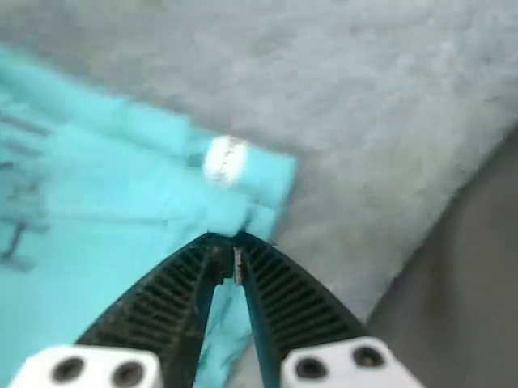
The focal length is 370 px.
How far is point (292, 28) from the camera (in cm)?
11.6
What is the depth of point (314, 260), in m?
0.143
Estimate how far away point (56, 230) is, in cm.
13.1
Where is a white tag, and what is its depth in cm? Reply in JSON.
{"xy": [223, 163], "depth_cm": 12.3}
